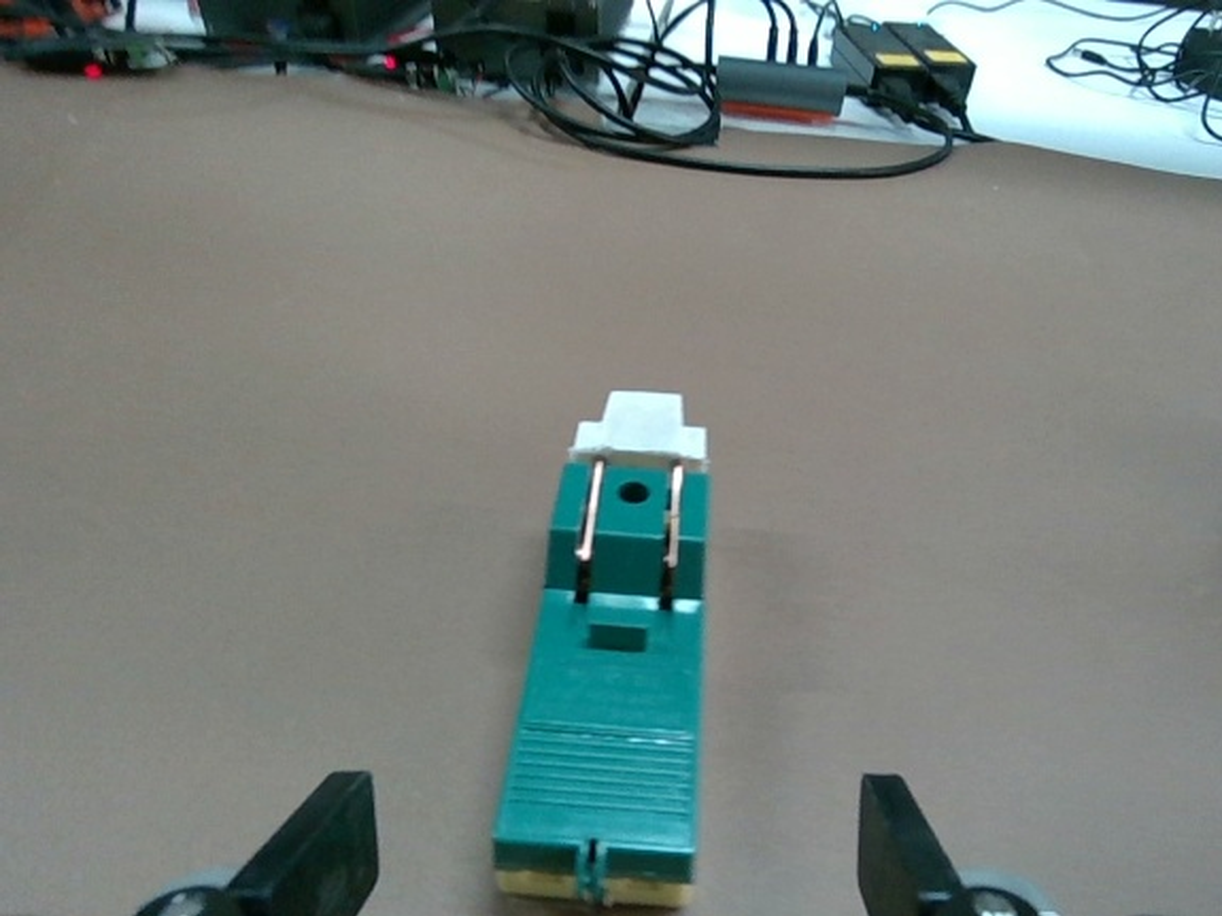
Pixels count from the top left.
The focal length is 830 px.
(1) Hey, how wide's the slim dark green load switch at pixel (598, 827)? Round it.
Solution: Something like 4 centimetres.
